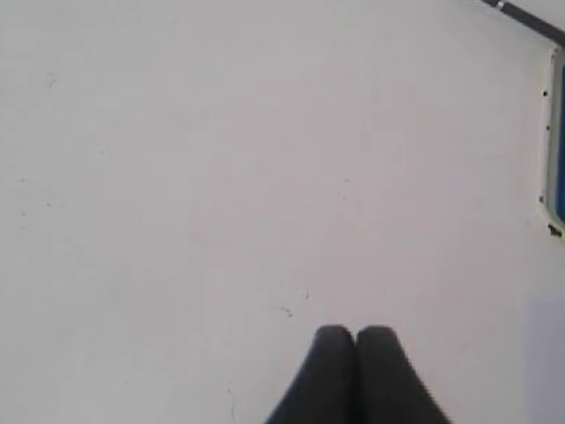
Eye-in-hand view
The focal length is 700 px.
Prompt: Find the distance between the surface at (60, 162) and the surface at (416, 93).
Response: 26.8 centimeters

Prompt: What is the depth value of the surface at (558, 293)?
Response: 44.8 centimeters

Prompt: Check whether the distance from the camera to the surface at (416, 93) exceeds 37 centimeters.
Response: Yes

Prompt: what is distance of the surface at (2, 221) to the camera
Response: 48.7 centimeters

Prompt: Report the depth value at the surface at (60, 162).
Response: 51.2 centimeters

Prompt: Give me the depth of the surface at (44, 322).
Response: 44.8 centimeters

